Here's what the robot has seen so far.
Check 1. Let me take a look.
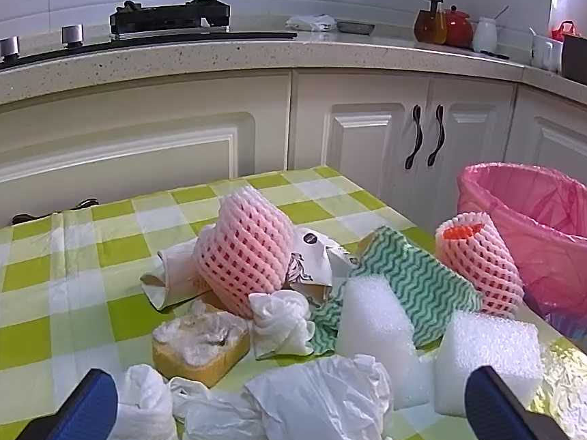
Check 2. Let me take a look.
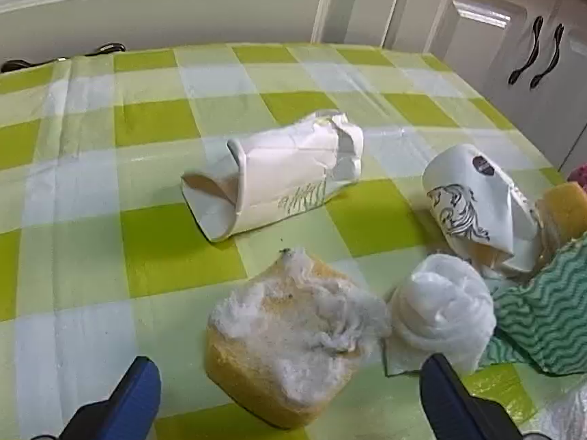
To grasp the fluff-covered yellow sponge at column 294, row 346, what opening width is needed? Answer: 2.2 in.
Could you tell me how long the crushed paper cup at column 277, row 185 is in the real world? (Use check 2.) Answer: 4.0 in.
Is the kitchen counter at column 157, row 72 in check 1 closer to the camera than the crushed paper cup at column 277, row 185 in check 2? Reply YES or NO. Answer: NO.
